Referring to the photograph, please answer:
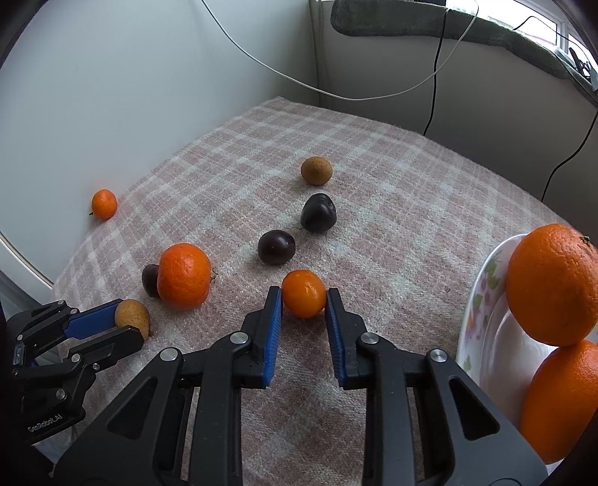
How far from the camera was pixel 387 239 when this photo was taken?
15.3 centimetres

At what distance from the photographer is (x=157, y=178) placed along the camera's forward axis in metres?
0.239

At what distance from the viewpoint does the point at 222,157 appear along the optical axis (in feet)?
0.802

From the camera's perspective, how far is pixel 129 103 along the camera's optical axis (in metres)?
0.187

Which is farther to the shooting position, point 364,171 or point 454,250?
point 364,171

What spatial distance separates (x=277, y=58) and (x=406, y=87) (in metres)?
0.227

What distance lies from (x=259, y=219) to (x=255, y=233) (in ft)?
0.047

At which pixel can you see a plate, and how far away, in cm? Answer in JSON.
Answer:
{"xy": [486, 299], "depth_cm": 9.0}

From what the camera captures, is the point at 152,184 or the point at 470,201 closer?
the point at 470,201

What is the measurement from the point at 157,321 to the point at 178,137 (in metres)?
0.255

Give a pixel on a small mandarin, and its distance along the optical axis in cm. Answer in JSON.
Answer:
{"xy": [303, 294], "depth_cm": 11.0}

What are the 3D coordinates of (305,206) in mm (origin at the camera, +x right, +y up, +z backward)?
(4, 21, -158)

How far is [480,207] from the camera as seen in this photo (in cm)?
16.1

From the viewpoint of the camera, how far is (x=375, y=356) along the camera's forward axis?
0.069m

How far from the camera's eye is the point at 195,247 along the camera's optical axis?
5.05 inches

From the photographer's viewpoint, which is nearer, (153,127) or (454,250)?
(454,250)

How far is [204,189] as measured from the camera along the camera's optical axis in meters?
0.209

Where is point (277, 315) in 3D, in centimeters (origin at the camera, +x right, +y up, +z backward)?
(-1.0, -3.4, -9.6)

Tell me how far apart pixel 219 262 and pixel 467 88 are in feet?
1.288
